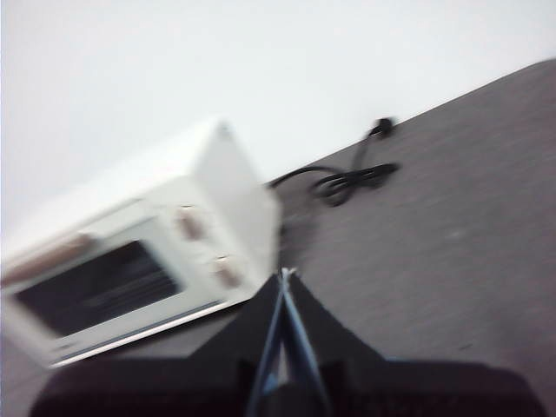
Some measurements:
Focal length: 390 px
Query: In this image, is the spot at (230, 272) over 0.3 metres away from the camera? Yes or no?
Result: yes
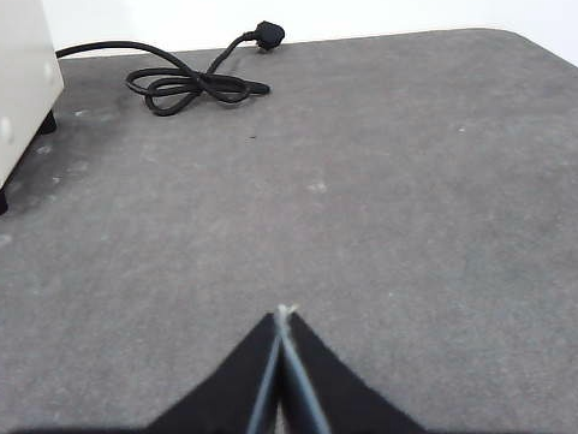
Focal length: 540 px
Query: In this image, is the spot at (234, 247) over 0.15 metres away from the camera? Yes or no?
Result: yes
